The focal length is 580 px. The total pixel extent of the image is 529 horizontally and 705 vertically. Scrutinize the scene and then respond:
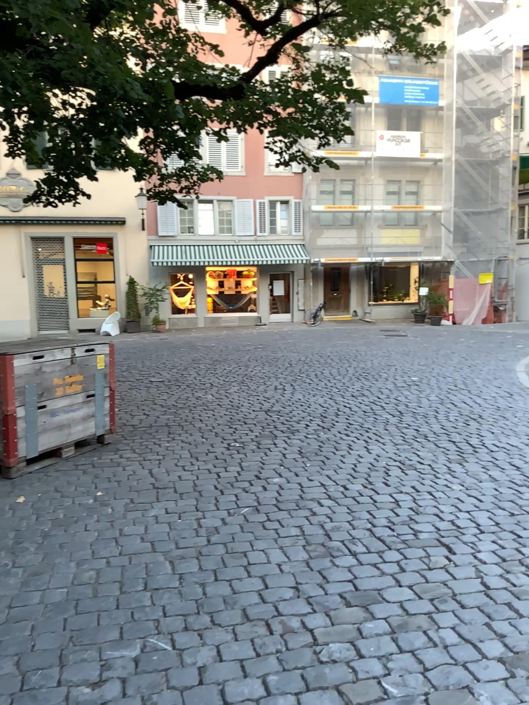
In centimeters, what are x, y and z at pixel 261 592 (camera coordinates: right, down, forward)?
(-1, 116, 273)

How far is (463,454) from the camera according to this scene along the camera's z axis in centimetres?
491

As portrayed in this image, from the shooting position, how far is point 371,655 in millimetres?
2258

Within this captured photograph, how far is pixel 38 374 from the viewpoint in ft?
15.3

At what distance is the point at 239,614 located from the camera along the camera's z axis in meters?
2.55

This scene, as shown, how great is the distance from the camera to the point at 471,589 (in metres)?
2.75

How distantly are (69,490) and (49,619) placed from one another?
165cm

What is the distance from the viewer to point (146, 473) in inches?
177

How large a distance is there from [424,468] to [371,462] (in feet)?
1.35

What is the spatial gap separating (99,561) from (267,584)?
904mm

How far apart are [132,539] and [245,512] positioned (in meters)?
0.75

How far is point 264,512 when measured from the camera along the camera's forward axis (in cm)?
372

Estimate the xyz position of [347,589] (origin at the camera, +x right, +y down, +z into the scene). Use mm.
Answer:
(395, 1154, 2754)

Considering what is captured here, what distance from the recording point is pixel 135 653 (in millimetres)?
2287

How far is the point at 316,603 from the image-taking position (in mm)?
2631

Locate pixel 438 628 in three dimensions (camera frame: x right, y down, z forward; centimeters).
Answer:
(73, 118, 244)
